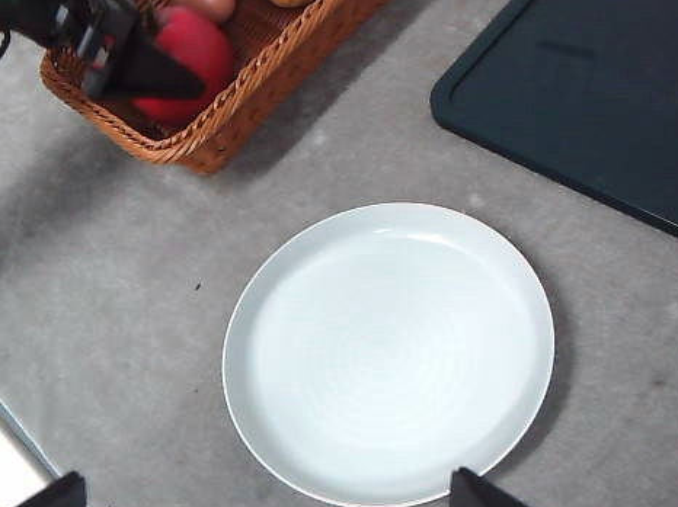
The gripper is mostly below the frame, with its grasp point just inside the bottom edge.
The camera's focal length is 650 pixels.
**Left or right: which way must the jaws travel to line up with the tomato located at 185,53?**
left

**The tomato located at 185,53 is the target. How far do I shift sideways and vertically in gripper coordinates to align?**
left by 56 mm and up by 89 mm

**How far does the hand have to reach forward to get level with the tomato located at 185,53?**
~384 mm

